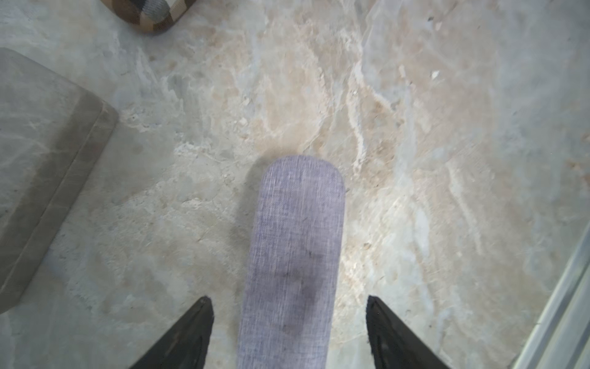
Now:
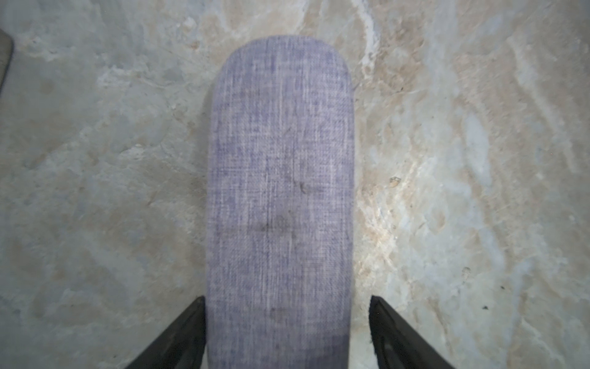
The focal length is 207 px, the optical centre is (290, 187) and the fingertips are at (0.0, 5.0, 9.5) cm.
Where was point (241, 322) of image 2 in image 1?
[263, 331]
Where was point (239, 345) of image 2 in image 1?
[260, 346]
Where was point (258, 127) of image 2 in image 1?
[287, 213]
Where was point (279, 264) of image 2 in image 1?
[291, 298]
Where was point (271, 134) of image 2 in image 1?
[295, 218]
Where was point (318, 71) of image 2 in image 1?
[326, 185]
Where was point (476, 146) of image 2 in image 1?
[421, 229]
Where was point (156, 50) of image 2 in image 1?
[218, 136]
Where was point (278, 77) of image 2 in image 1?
[303, 186]
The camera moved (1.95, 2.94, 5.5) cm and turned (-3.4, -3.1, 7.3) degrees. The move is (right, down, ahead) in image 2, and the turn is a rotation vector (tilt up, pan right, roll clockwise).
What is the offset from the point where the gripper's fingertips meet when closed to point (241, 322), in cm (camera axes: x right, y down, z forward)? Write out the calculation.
Same point in image 1: (263, 331)
Lens distortion: small
Without the rotation = (263, 331) rotated by (3.4, 3.1, -7.3) degrees = (292, 315)
Parallax in x = 292 - 241 = 51 px
Pixels from centre = 292 - 290 = 2 px
Depth = (focal length * move right - pixels from centre * move ahead) / parallax = (207 * 1.95 - 2 * 5.5) / 51 = (403.65 - 11) / 51 = 392.65 / 51 = 7.7 cm
Right of the camera ~ -1.9 cm
Down from the camera ~ 4.7 cm
Offset = (right, down, depth) - fingertips = (-1.9, 4.7, 7.7) - (0.0, 5.0, 9.5) = (-1.9, -0.3, -1.8) cm
If I closed now, would that point be between the fingertips? maybe
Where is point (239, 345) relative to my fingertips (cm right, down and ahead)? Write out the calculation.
Same point in image 1: (260, 346)
Lens distortion: small
Without the rotation = (260, 346) rotated by (3.4, 3.1, -7.3) degrees = (291, 328)
Parallax in x = 291 - 239 = 52 px
Pixels from centre = 291 - 290 = 1 px
Depth = (focal length * move right - pixels from centre * move ahead) / parallax = (207 * 1.95 - 1 * 5.5) / 52 = (403.65 - 5.5) / 52 = 398.15 / 52 = 7.7 cm
Right of the camera ~ -1.9 cm
Down from the camera ~ 5.5 cm
Offset = (right, down, depth) - fingertips = (-1.9, 5.5, 7.7) - (0.0, 5.0, 9.5) = (-1.9, 0.5, -1.8) cm
If I closed now, would that point be between the fingertips? yes
